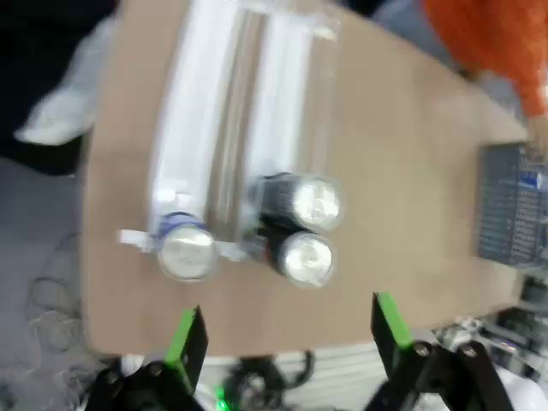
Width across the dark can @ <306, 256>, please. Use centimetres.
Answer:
I'd put it at 4.9 centimetres.
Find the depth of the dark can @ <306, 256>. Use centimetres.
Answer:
Depth: 30.0 centimetres.
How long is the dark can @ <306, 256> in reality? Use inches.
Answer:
Somewhere around 2.9 inches.
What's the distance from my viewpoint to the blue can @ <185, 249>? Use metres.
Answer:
The depth is 0.255 metres.
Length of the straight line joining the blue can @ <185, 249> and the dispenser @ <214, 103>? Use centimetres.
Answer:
About 22.1 centimetres.
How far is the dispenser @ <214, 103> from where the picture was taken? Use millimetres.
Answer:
383 millimetres or so.
